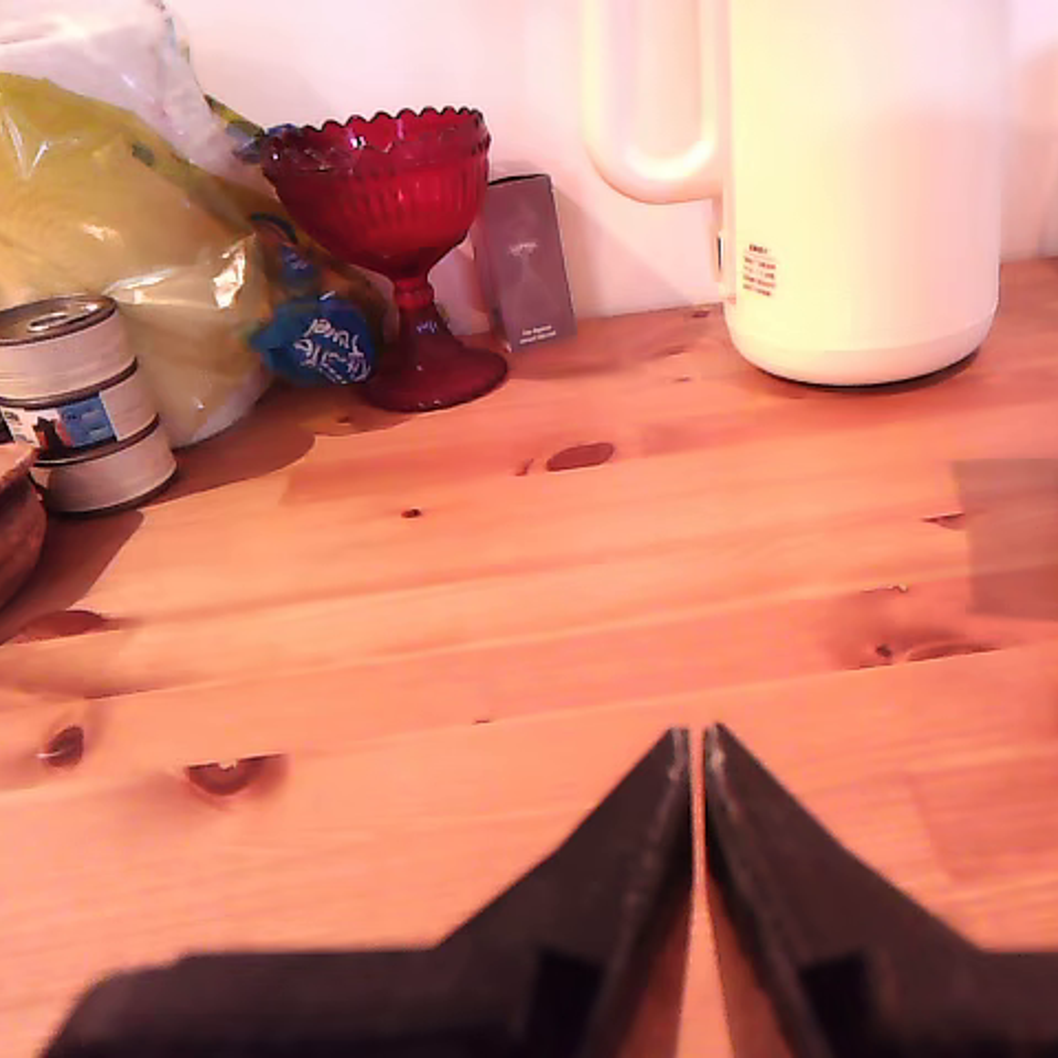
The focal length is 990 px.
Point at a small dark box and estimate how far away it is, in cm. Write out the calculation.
Location: (523, 256)
Opposite edges: (505, 176), (535, 343)
Size in the image = sqrt((535 - 505)^2 + (343 - 176)^2) = 170 px
Real size: about 10.7 cm
Distance from the camera = focal length * real size / size in the image = 990 * 10.7 / 170 = 62.3 cm
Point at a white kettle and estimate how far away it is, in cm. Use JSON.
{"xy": [856, 177], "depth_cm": 48.9}
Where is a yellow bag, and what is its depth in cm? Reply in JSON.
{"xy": [73, 219], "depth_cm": 48.8}
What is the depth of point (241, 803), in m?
0.326
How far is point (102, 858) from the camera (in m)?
0.311
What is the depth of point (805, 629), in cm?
36.4
